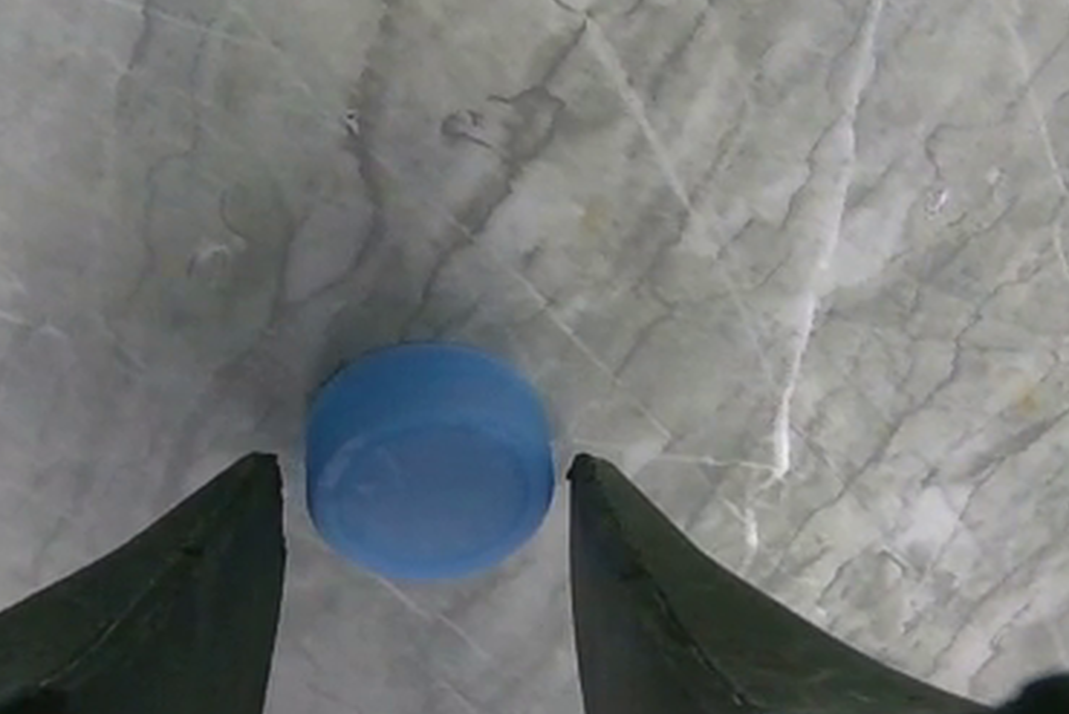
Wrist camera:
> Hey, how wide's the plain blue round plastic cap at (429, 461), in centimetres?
About 3.1 cm
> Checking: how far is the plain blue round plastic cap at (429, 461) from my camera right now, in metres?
About 0.139 m
